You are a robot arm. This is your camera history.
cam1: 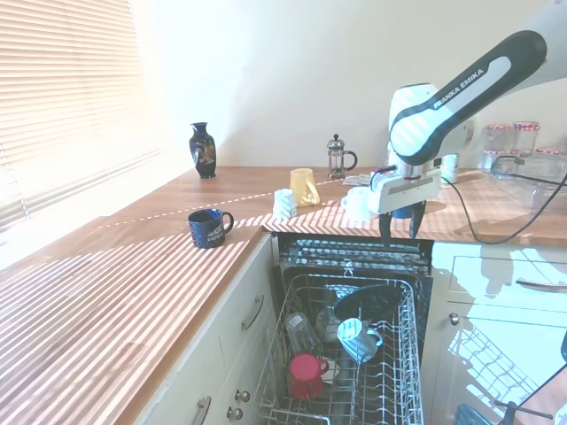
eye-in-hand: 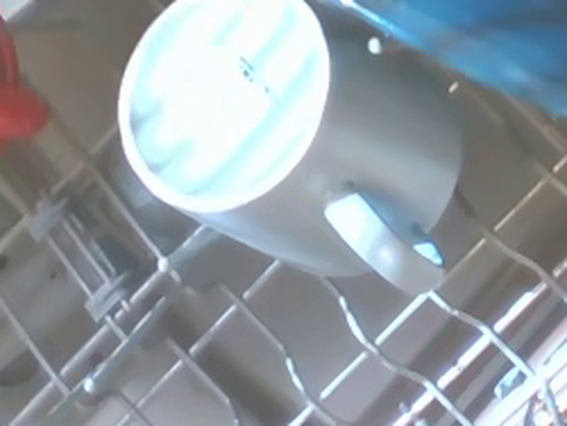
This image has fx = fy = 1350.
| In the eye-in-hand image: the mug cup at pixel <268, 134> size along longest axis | 0.117 metres |
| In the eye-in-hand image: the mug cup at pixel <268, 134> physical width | 0.071 metres |
